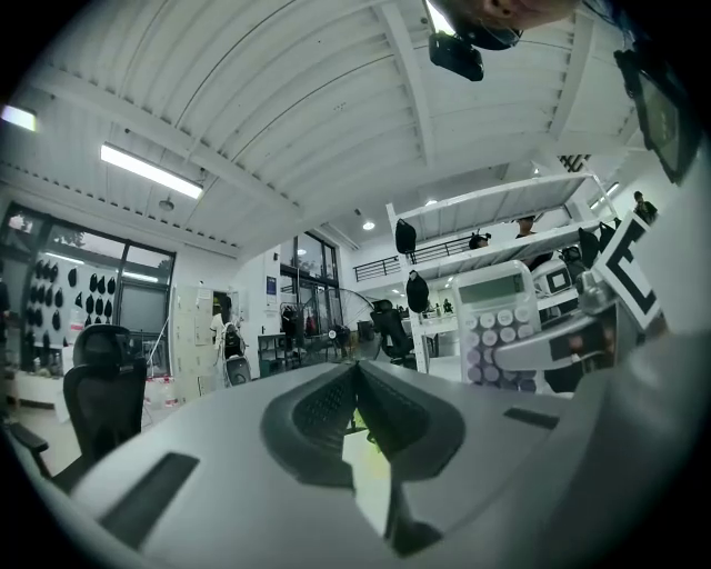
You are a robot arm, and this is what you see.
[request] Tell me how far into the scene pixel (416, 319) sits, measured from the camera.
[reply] 3.3 feet.
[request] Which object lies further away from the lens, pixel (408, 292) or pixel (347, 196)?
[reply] The farther one is pixel (347, 196).
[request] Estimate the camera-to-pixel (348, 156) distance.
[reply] About 5.4 feet.
